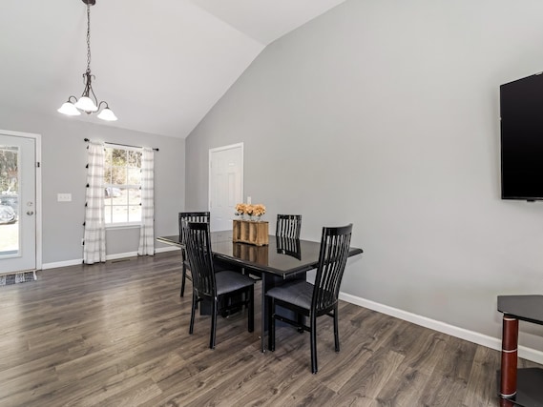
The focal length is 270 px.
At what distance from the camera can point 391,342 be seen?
2.35 meters

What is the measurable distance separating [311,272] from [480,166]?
2.19m

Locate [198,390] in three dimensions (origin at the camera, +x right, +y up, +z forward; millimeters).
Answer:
(-467, -1208, 1756)

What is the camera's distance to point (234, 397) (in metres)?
1.69

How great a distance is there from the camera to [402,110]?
9.01 ft

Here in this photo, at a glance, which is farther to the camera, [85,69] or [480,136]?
[85,69]

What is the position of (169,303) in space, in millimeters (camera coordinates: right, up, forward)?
(-1166, -1147, 3117)

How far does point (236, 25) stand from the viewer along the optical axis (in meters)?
3.72

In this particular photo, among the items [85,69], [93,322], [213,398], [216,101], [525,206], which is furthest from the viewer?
[216,101]

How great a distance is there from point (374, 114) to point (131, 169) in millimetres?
4631

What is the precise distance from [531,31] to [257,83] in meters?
3.24

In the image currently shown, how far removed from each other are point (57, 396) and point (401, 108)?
3.59 m

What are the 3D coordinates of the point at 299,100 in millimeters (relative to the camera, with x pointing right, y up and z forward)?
(381, 1405, 3691)

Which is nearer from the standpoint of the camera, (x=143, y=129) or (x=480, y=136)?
(x=480, y=136)

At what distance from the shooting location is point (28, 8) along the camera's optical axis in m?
2.91

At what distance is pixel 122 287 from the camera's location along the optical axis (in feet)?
12.0

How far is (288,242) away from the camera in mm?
2830

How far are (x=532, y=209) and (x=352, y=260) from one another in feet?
5.50

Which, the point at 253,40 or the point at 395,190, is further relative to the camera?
the point at 253,40

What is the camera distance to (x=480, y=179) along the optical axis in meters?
2.29

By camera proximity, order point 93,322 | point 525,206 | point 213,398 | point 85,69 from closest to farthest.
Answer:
point 213,398 → point 525,206 → point 93,322 → point 85,69

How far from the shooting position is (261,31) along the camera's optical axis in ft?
12.6

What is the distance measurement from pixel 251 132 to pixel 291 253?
2.69 metres
